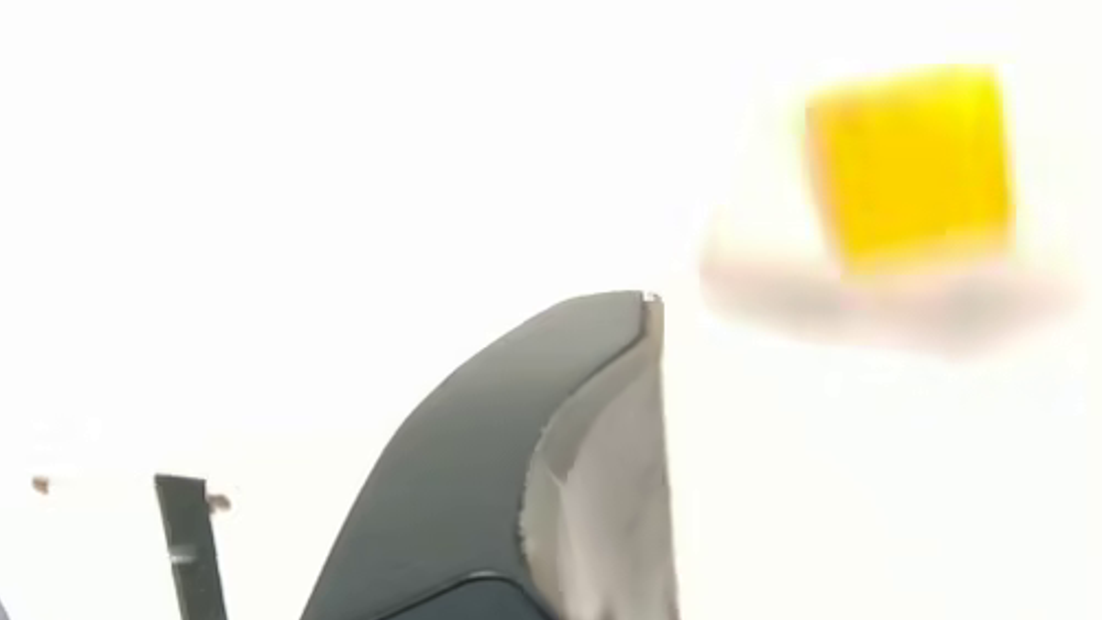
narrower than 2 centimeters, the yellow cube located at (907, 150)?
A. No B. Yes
A. No
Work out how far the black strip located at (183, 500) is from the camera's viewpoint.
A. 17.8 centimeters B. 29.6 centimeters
B. 29.6 centimeters
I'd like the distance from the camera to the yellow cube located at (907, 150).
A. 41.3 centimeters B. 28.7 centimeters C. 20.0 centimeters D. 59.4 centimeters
C. 20.0 centimeters
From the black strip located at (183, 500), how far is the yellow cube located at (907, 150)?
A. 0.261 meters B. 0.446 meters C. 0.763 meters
A. 0.261 meters
